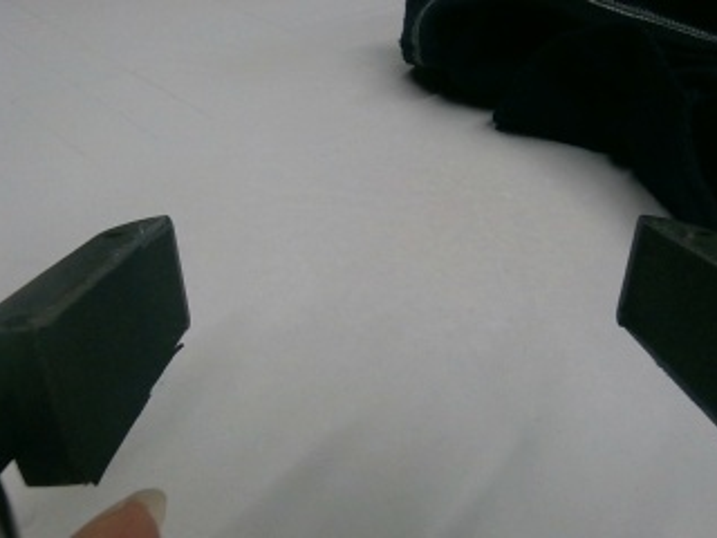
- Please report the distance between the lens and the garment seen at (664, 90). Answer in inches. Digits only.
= 8.4
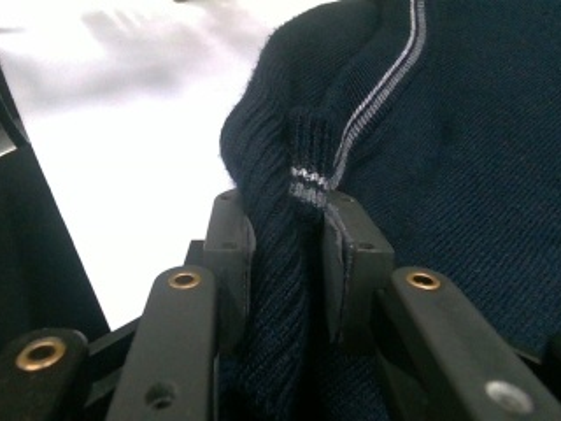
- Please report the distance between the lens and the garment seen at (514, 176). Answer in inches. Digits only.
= 5.6
